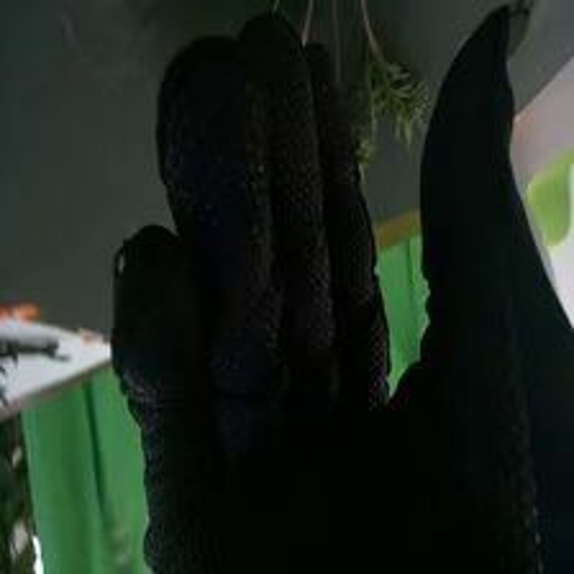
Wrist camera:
please estimate depth for point 129,513
Tell me briefly.
The camera is separated from point 129,513 by 46.1 in.
Is point 108,444 less than 80 in away from where the picture was taken? Write 1 for yes and 0 for no.
1
how far away is point 70,477 from the camera in this shot
Tell me briefly.
The camera is separated from point 70,477 by 45.8 in.
